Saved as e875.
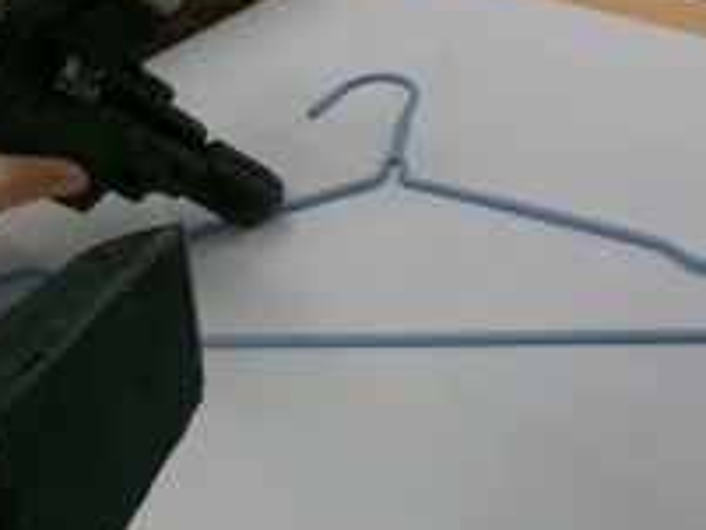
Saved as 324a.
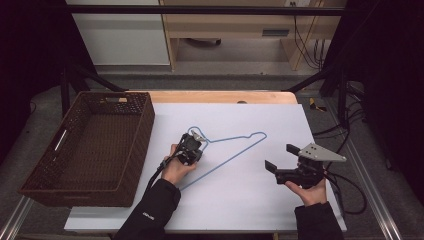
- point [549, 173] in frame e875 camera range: 35.2 centimeters.
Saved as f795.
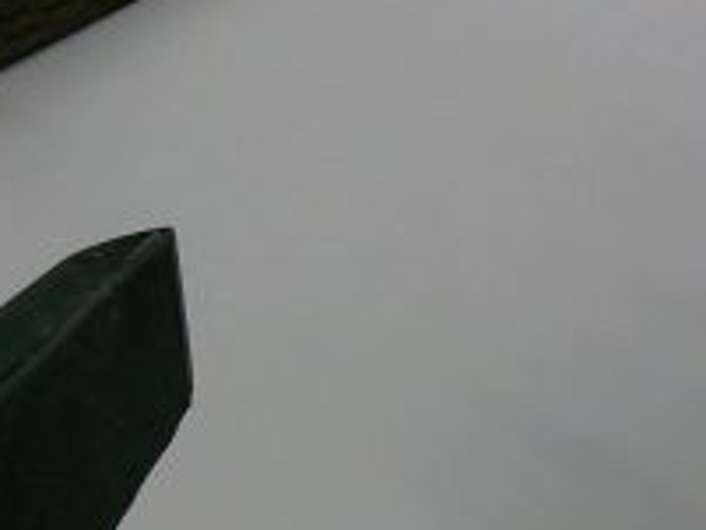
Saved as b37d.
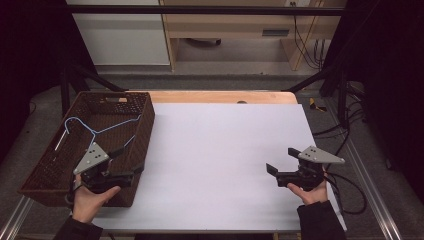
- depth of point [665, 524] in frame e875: 22.4 centimeters.
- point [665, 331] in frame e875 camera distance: 27.2 centimeters.
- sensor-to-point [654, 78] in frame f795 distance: 34.3 centimeters.
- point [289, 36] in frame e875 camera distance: 49.8 centimeters.
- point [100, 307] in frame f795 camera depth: 7.8 centimeters.
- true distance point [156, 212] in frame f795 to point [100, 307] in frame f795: 27.3 centimeters.
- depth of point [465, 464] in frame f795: 23.0 centimeters.
